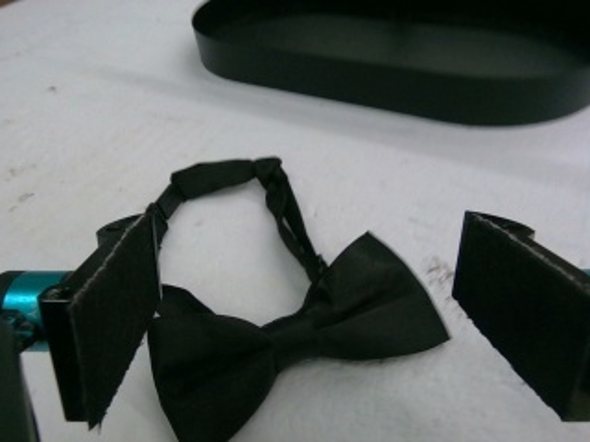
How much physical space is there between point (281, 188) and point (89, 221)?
0.101m

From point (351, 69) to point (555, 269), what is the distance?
7.74 inches

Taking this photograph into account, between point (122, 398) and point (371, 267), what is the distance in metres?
0.099

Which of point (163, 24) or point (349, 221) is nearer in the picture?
point (349, 221)

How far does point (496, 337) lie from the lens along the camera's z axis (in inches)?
3.59

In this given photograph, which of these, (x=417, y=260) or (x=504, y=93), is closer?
(x=417, y=260)

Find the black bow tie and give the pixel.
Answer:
[290,332]

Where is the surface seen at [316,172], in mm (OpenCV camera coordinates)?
(11, -26, 215)

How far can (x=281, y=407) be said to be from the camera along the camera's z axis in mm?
131

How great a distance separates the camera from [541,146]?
217 mm

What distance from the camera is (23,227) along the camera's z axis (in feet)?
0.657

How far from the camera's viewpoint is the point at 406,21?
0.343 meters

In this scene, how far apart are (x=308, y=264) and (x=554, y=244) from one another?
0.101 metres

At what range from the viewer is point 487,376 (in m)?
0.136

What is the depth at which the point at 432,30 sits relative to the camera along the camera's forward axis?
0.328 meters

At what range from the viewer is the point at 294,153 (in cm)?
22.8

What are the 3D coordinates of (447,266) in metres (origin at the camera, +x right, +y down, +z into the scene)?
(0.061, 0.018, 0.168)

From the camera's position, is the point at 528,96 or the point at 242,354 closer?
the point at 242,354
